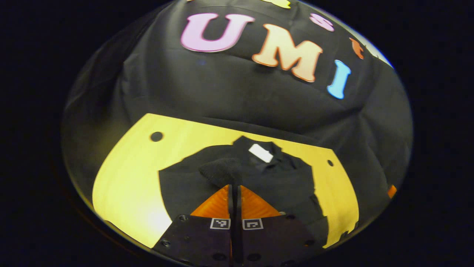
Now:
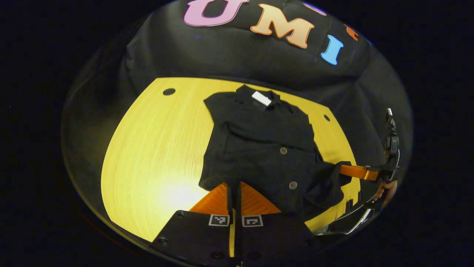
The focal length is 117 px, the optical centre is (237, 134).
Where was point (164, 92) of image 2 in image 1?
[151, 137]
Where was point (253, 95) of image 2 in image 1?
[251, 150]
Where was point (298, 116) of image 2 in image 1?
[301, 172]
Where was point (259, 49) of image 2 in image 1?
[261, 88]
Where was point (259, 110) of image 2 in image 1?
[258, 169]
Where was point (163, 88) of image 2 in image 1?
[151, 129]
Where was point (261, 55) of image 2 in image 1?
[264, 95]
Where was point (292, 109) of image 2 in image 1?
[295, 163]
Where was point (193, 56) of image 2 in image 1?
[188, 91]
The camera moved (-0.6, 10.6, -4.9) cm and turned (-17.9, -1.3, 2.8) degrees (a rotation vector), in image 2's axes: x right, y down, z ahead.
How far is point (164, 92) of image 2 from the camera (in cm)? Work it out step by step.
Same point in image 1: (151, 137)
Lens distortion: too large to triangulate
Depth: about 37.8 cm
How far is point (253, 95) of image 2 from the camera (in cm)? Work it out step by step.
Same point in image 1: (251, 150)
Lens distortion: too large to triangulate
Depth: about 44.4 cm
